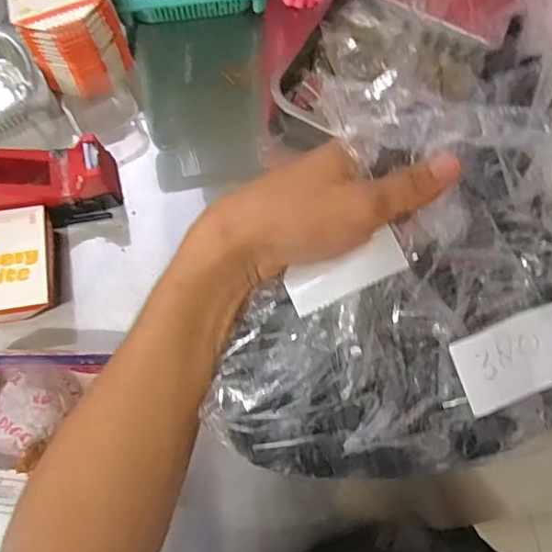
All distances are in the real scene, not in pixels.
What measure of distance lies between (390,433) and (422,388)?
29 mm

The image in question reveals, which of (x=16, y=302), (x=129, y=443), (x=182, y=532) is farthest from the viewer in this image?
(x=182, y=532)

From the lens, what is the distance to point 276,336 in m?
0.293

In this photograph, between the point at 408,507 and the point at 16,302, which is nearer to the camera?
the point at 16,302

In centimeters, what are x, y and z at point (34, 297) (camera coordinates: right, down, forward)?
(-24.8, 2.1, 57.0)

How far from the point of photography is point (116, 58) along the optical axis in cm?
64.3

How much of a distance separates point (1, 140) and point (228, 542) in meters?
0.565

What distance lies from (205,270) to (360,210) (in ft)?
0.266

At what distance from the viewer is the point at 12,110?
2.182ft

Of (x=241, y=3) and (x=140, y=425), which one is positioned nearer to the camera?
(x=140, y=425)

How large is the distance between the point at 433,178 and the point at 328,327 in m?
0.093

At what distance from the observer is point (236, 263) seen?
281mm

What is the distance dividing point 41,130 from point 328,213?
0.565 m

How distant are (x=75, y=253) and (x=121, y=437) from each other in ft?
1.460

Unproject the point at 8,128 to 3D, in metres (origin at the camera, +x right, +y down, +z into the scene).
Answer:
(-0.330, -0.182, 0.673)

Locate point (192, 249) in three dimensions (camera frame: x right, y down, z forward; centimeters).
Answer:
(-4.2, -1.3, 27.7)

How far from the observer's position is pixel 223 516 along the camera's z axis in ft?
2.293

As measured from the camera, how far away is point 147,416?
0.901 ft

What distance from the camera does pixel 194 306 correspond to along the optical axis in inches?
11.06

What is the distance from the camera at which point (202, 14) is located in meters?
0.698

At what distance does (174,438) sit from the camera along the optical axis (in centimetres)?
28.3

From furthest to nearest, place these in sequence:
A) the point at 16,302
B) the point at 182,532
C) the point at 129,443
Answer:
the point at 182,532 > the point at 16,302 > the point at 129,443

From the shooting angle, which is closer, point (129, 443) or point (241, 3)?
point (129, 443)
